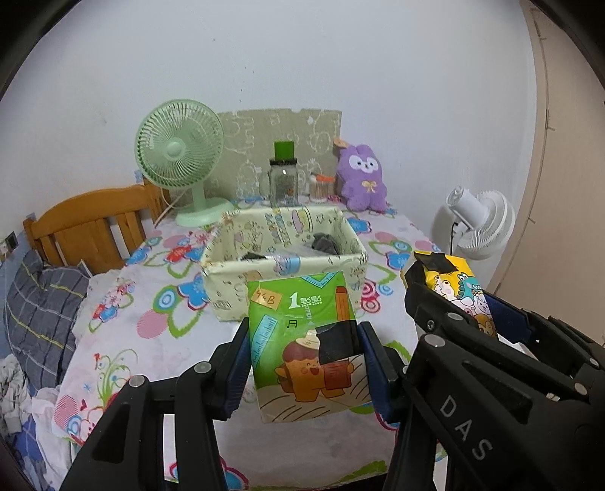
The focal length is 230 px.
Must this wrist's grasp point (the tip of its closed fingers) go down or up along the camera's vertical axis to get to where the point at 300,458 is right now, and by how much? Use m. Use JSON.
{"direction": "down", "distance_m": 0.143}

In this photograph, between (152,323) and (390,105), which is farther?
(390,105)

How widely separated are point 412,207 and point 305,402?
2.872 ft

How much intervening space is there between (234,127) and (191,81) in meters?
0.213

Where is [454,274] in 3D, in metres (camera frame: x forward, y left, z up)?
(0.122, -0.092, -0.006)

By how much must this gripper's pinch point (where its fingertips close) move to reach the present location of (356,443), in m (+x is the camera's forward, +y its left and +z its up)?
(0.039, -0.049, -0.137)

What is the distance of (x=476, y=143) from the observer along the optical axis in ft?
2.181

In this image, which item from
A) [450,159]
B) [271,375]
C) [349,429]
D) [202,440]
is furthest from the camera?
[450,159]

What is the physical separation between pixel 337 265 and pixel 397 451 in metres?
0.219

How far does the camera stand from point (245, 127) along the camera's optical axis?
58.1 centimetres

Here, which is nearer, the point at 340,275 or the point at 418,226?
the point at 340,275

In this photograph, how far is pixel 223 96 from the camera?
0.510 meters

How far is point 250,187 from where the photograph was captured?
689 mm

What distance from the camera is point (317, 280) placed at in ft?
0.383

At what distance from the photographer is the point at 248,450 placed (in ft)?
0.533

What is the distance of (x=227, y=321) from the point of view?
0.298 metres

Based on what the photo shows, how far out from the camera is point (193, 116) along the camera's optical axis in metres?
0.368

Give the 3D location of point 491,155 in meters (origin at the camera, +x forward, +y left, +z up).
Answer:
(0.697, -0.830, 0.482)

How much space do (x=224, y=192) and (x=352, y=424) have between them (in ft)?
2.289

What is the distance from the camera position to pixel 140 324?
0.278 meters

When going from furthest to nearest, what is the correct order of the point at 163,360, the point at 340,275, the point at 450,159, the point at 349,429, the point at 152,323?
the point at 450,159, the point at 152,323, the point at 163,360, the point at 349,429, the point at 340,275

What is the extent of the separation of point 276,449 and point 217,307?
0.593ft

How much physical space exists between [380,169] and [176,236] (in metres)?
0.584

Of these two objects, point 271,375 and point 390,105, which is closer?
point 271,375

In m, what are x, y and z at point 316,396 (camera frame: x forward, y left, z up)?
(0.085, -0.005, -0.054)

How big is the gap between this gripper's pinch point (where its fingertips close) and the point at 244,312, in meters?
0.173

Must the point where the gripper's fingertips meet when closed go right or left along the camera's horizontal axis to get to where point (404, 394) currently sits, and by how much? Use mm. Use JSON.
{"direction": "right", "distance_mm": 32}
